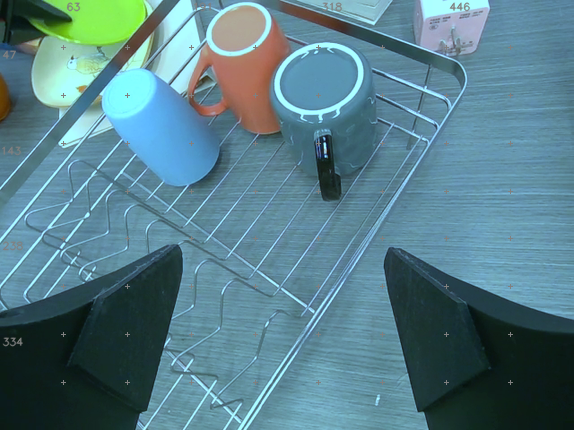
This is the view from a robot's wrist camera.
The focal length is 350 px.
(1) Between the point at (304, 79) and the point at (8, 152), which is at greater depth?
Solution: The point at (8, 152).
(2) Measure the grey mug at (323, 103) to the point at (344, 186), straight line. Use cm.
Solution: 11.3 cm.
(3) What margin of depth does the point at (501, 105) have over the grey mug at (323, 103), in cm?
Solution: 8.4 cm.
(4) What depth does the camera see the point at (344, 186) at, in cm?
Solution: 35.9 cm.
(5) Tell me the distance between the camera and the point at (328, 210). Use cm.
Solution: 35.5 cm.
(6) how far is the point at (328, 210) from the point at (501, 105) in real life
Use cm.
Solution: 20.3 cm.
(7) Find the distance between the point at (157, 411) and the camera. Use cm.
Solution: 32.5 cm.
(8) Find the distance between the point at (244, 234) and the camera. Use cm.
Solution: 36.5 cm.
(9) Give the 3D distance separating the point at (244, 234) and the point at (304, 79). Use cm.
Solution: 16.6 cm.
